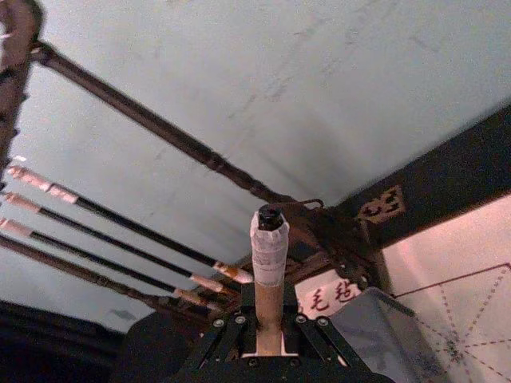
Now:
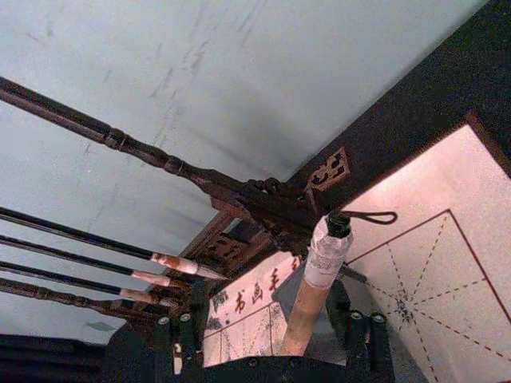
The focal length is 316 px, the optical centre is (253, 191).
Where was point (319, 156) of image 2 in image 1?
[371, 190]
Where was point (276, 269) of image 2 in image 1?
[320, 290]
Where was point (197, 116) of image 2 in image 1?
[266, 139]
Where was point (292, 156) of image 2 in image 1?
[345, 185]
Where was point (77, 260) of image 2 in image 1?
[143, 256]
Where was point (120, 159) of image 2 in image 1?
[185, 168]
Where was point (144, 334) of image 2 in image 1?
[183, 332]
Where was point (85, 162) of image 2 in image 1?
[153, 166]
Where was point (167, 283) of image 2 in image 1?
[219, 289]
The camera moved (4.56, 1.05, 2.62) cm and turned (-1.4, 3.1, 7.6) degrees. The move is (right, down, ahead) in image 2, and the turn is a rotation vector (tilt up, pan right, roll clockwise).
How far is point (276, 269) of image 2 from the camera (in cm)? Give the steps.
Match in image 1: (320, 290)
Lens distortion: small
Without the rotation = (320, 290) rotated by (1.4, -3.1, -7.6) degrees = (314, 272)
Shift in x = 314 - 276 = 38 px
Pixels from centre = 314 - 253 = 61 px
Depth = (focal length · move right - pixels from centre · move ahead) / shift = (316 · 4.56 - 61 · 2.62) / 38 = (1440.96 - 159.82) / 38 = 1281.14 / 38 = 33.7 cm
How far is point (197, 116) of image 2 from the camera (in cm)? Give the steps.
Match in image 1: (266, 139)
Lens distortion: small
Without the rotation = (266, 139) rotated by (1.4, -3.1, -7.6) degrees = (241, 131)
Shift in x = 241 - 197 = 44 px
Pixels from centre = 241 - 253 = -12 px
Depth = (focal length · move right - pixels from centre · move ahead) / shift = (316 · 4.56 - (-12) · 2.62) / 44 = (1440.96 - (-31.44)) / 44 = 1472.4 / 44 = 33.5 cm
